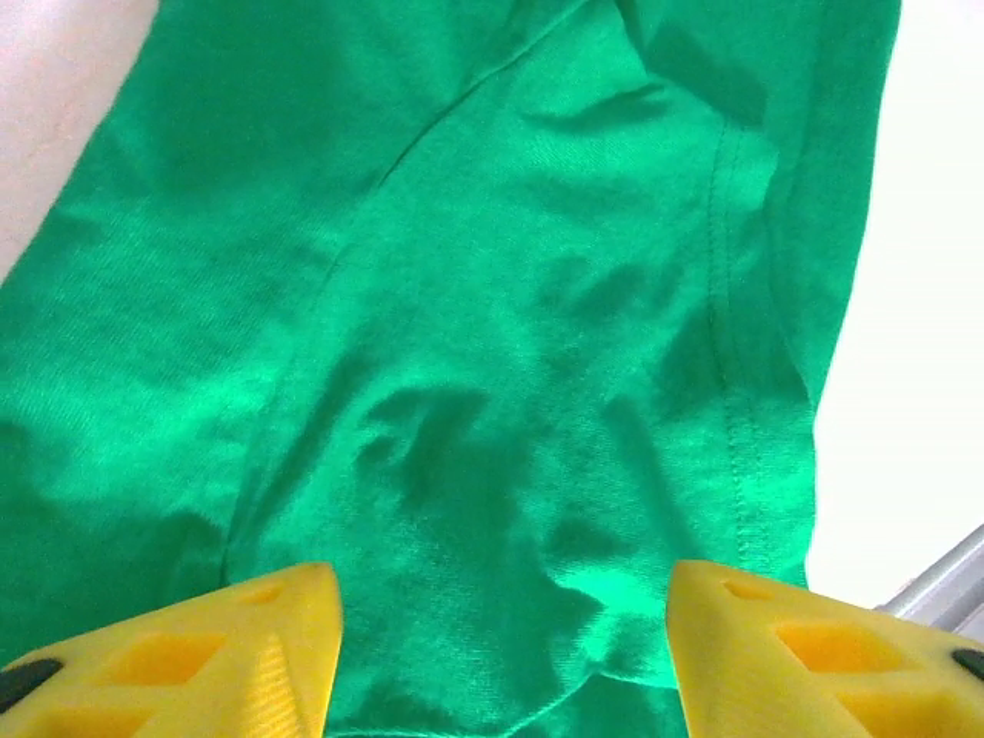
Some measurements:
Please tell me how far I should go up or down in the gripper's frame to center on the green cloth at (442, 299). In centimetres, please. Count up as positive.

+2.0

distance left right from fingers to the green cloth at (442, 299)? In centimetres, please. Use signs: + is right.

-1.5

Work out how far the green cloth at (442, 299) is from the camera's viewpoint. In centimetres, please.

15.8

